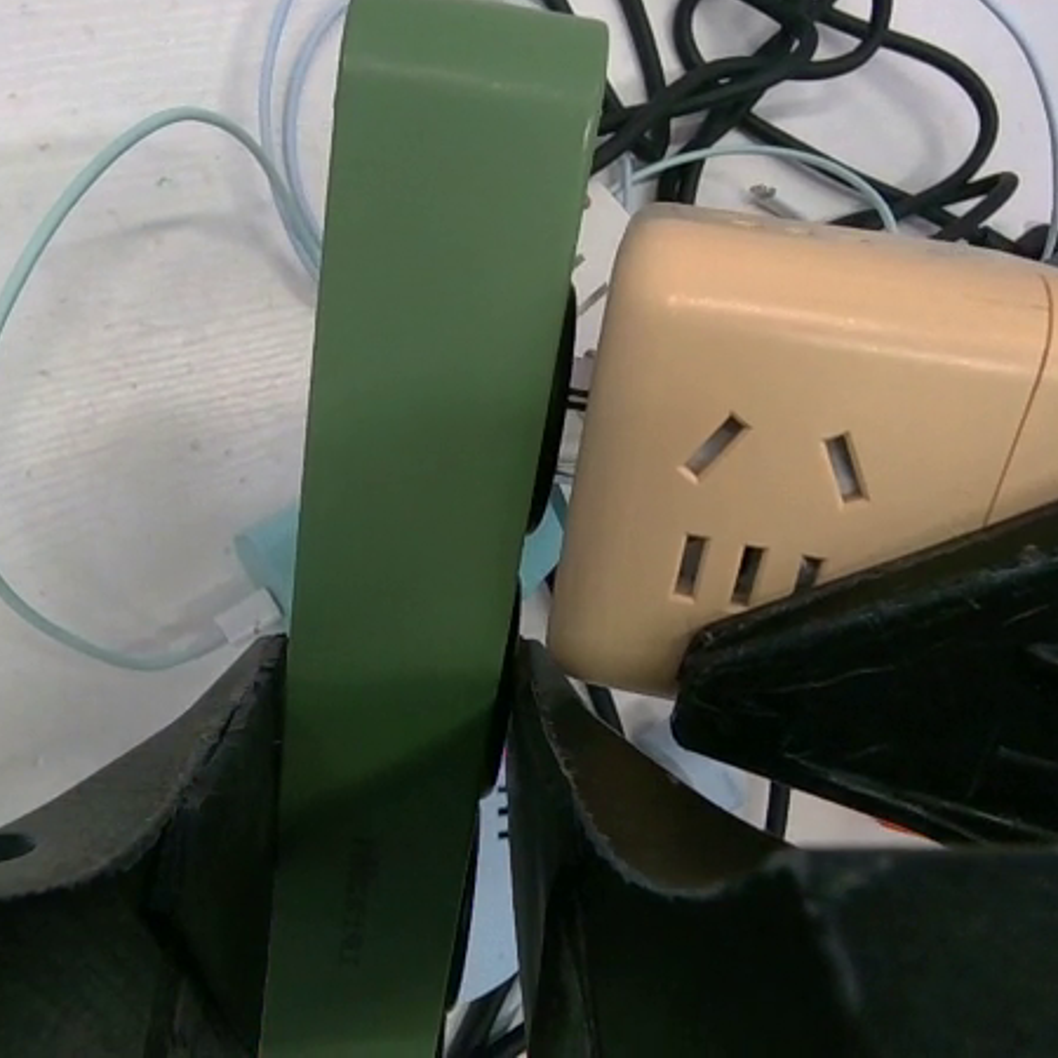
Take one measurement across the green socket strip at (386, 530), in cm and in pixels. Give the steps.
True size ≈ 2.7 cm
Edges: (302, 516), (518, 552)
Size in the image = √((518 − 302)² + (552 − 516)²) = 219 px
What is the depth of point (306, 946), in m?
0.13
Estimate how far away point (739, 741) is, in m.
0.10
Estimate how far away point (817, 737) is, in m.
0.10
